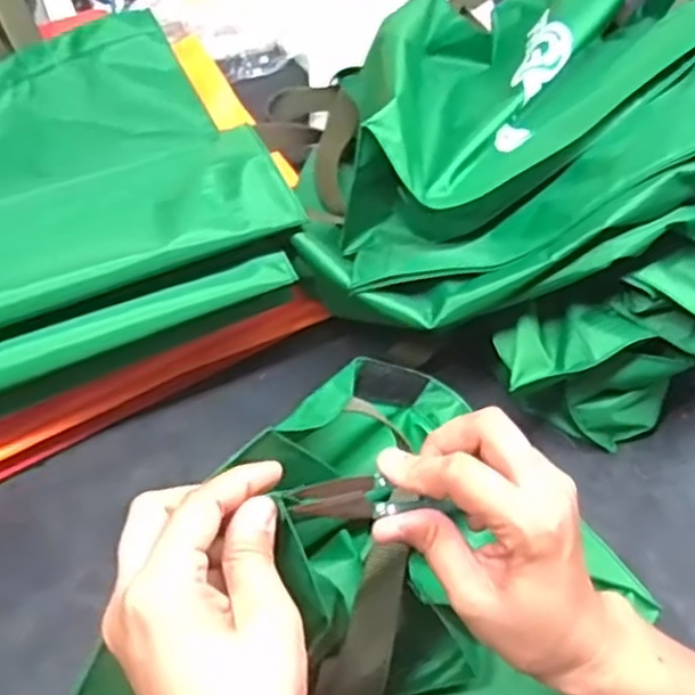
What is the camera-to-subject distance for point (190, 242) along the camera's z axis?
19.94 inches

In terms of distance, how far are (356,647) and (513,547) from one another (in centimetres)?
14.7

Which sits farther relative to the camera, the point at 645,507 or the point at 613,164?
the point at 645,507

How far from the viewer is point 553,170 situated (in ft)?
1.651

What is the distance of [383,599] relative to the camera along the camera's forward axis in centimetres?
39.3

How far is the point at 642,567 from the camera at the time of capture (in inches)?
19.01

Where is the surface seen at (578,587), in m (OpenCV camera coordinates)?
(0.099, 0.102, 0.300)

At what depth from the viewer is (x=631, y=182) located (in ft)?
1.451

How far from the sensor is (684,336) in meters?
0.470

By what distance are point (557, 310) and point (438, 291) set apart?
8.7 centimetres

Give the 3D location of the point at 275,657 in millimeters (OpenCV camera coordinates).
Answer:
(-23, 109, 266)

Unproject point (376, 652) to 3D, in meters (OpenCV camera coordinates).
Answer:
(0.018, 0.161, 0.390)

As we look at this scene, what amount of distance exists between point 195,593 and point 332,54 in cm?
74.7

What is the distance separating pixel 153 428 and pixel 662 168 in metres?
0.411

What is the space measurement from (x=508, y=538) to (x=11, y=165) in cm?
58.9

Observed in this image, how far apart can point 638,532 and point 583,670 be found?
0.222 metres

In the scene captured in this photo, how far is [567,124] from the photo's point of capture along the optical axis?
0.536 m

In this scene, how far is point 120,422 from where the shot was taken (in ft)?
1.996

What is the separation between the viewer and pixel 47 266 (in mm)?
499
